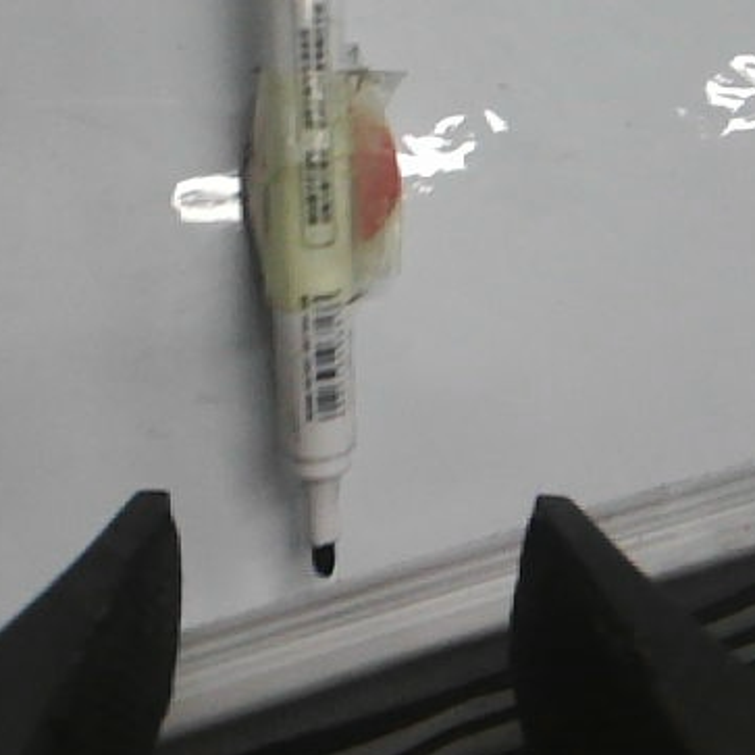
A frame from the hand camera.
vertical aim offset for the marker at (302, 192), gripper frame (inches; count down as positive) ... -0.8
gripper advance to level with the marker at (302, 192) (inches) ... 3.1
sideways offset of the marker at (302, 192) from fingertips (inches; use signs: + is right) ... -0.3
